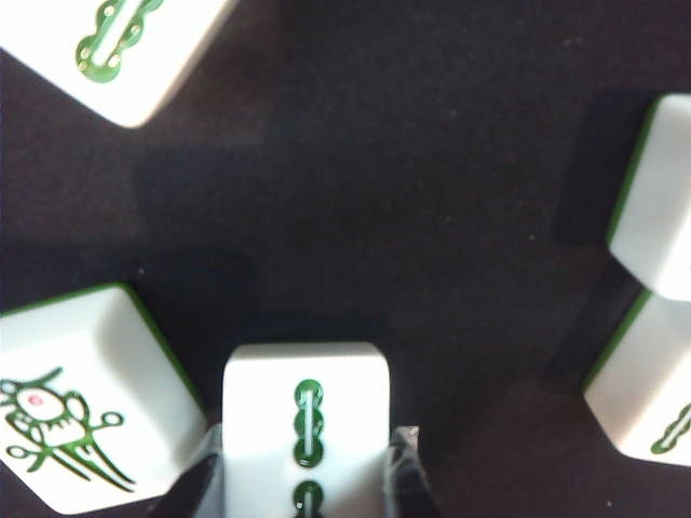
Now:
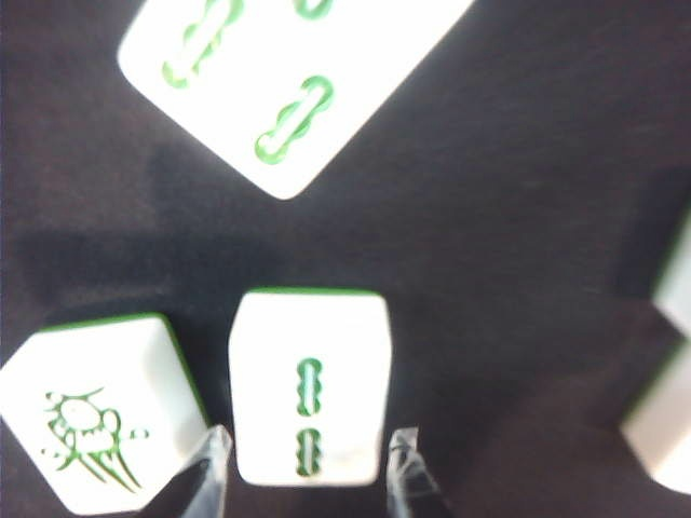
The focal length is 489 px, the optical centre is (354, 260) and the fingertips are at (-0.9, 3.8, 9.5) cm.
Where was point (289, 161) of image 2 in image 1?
[126, 76]
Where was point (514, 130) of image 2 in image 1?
[429, 47]
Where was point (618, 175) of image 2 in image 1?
[556, 100]
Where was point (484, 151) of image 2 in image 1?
[396, 76]
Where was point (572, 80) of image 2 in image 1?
out of view
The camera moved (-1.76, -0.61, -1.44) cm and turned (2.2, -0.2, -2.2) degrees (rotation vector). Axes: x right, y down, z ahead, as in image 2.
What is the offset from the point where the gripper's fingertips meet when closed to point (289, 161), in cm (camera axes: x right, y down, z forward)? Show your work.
Match in image 1: (126, 76)
Lens distortion: small
Without the rotation = (126, 76) rotated by (-2.2, 0.2, 2.2) degrees = (138, 89)
Disparity in x = 138 - 289 = -151 px
Pixels from centre = 138 - 354 = -216 px
Depth = (focal length * move right - pixels from centre * move ahead) / disparity = (489 * (-1.76) - (-216) * (-1.44)) / (-151) = (-860.64 - 311.04) / (-151) = -1171.68 / (-151) = 7.8 cm
Right of the camera = (x - centre x) * depth / focal length = (289 - 354) * 7.8 / 489 = -1.0 cm
Down from the camera = (y - centre y) * depth / focal length = (161 - 260) * 7.8 / 489 = -1.6 cm
From the fingertips = (right, down, depth) - fingertips = (-1.0, -1.6, 7.8) - (-0.9, 3.8, 9.5) = (-0.1, -5.4, -1.7) cm
Would closing now pinch that exact spot? no
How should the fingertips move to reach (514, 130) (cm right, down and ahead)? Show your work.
Match in image 1: (429, 47)
Lens distortion: small
Without the rotation = (429, 47) rotated by (-2.2, 0.2, 2.2) degrees = (437, 72)
Disparity in x = 437 - 514 = -77 px
Pixels from centre = 437 - 354 = 83 px
Depth = (focal length * move right - pixels from centre * move ahead) / disparity = (489 * (-1.76) - 83 * (-1.44)) / (-77) = (-860.64 - (-119.52)) / (-77) = -741.12 / (-77) = 9.6 cm
Right of the camera = (x - centre x) * depth / focal length = (514 - 354) * 9.6 / 489 = 3.1 cm
Down from the camera = (y - centre y) * depth / focal length = (130 - 260) * 9.6 / 489 = -2.6 cm
From the fingertips = (right, down, depth) - fingertips = (3.1, -2.6, 9.6) - (-0.9, 3.8, 9.5) = (4.0, -6.4, 0.1) cm
Would closing now pinch that exact spot? no
